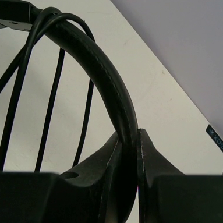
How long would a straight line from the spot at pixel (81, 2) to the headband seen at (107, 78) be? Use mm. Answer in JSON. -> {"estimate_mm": 536}
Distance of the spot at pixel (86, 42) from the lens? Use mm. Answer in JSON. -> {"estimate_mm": 119}
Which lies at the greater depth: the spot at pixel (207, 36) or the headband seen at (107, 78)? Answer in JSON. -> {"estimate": "spot at pixel (207, 36)"}
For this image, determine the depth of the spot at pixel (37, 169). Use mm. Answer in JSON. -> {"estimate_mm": 393}
